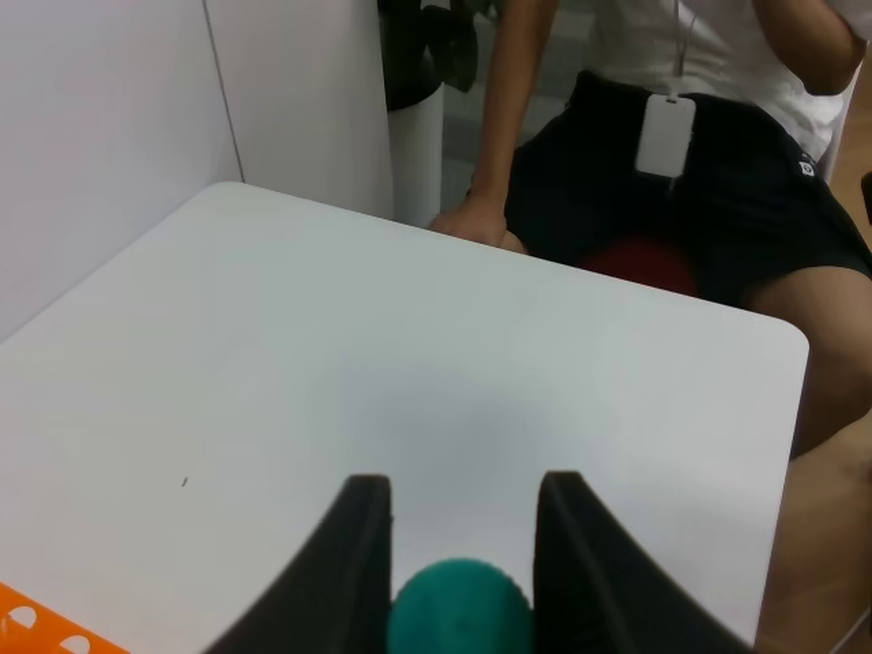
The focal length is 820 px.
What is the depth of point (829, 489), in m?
1.361
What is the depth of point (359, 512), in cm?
10.6
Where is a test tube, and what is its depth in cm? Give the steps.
Pixel: (459, 612)
Endpoints: (393, 606), (529, 606)
Span in pixels = 529 - 393 = 136 px
Real span ~ 1.9 cm
Depth = focal length * real span / span in pixels = 820 * 1.9 / 136 = 11.5 cm
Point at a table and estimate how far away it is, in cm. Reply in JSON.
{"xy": [410, 369], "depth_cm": 62.3}
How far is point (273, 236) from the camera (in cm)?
75.9
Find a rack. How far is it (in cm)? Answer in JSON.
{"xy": [41, 631], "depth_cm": 40.5}
